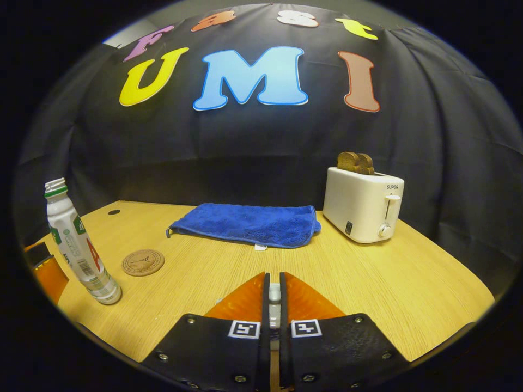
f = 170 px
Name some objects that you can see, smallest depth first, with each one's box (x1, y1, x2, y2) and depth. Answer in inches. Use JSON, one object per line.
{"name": "round wooden coaster", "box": [122, 249, 165, 277], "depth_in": 9.4}
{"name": "white toaster", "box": [323, 167, 404, 243], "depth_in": 12.8}
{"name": "blue towel", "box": [167, 203, 321, 248], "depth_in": 15.1}

